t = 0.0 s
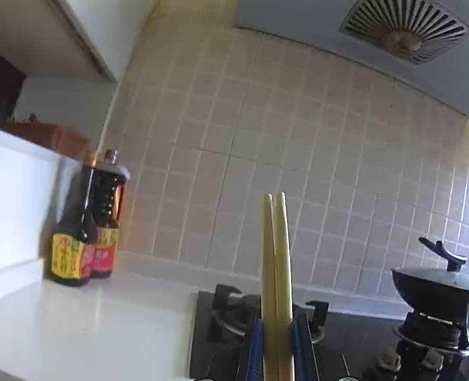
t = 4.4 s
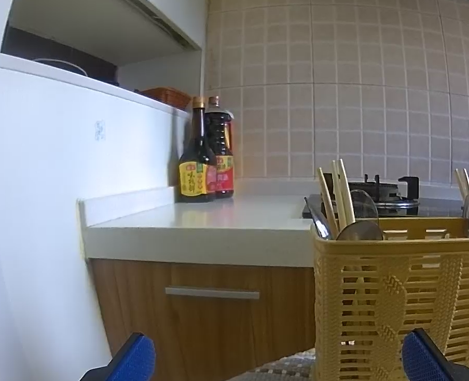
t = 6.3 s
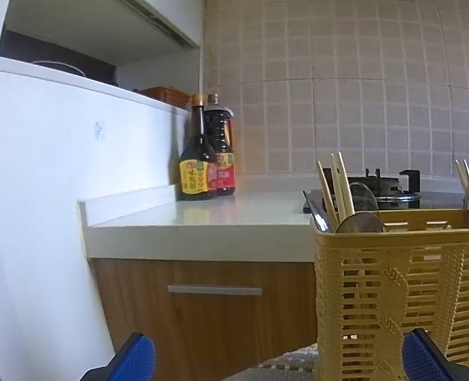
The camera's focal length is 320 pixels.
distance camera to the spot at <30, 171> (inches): 15
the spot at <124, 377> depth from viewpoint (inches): 3
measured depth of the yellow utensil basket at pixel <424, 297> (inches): 7
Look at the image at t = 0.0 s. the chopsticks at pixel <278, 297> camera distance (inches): 5
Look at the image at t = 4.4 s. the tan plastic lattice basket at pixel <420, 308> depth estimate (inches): 7
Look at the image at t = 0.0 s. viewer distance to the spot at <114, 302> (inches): 21
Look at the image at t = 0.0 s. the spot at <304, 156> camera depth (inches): 35
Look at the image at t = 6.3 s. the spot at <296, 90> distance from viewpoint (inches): 38
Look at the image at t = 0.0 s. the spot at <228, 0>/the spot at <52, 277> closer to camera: spot at <52, 277>
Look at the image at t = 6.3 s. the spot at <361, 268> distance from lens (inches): 7
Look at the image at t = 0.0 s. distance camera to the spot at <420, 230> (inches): 36
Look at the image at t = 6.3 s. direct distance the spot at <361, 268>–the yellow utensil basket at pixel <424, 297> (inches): 2
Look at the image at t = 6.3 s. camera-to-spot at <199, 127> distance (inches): 32
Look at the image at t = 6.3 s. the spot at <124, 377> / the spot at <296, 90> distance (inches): 39
